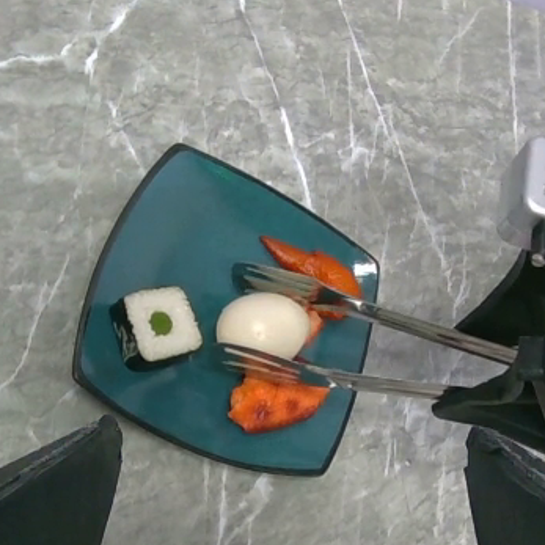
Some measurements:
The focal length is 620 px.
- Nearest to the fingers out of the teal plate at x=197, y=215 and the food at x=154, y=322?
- the food
